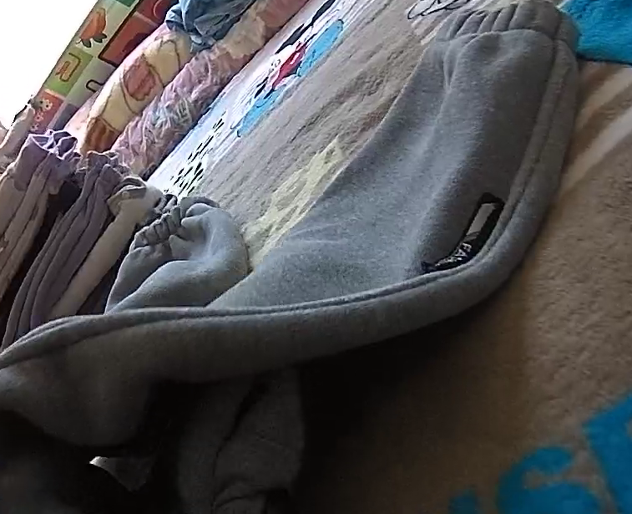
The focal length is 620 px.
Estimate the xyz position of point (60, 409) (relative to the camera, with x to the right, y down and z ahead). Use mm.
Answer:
(-48, 28, 109)

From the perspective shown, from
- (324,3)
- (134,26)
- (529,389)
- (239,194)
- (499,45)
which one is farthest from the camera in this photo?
(134,26)

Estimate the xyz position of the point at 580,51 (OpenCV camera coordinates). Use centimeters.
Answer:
(10.5, -8.3, 22.0)

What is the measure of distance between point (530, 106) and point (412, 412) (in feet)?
0.36

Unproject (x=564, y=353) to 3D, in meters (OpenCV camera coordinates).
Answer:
(0.061, 0.021, 0.141)

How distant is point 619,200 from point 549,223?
0.03 metres

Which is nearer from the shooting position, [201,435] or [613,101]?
[201,435]

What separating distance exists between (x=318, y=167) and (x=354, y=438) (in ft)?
0.80

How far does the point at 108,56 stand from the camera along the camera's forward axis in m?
1.69

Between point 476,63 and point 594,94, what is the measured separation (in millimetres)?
50

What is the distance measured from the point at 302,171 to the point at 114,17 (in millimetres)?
1476

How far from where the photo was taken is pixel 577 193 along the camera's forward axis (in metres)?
0.17

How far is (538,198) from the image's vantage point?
0.18 m

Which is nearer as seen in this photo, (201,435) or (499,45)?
(201,435)

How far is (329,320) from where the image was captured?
4.97 inches

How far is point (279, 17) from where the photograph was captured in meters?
1.17

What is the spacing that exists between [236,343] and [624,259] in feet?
0.32

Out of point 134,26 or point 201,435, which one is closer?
point 201,435

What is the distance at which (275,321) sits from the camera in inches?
4.78

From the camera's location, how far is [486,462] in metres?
0.14

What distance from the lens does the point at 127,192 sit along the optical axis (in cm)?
59.8

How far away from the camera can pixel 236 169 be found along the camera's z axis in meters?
0.58

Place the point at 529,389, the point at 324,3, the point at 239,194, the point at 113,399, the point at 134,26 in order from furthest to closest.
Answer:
the point at 134,26, the point at 324,3, the point at 239,194, the point at 529,389, the point at 113,399
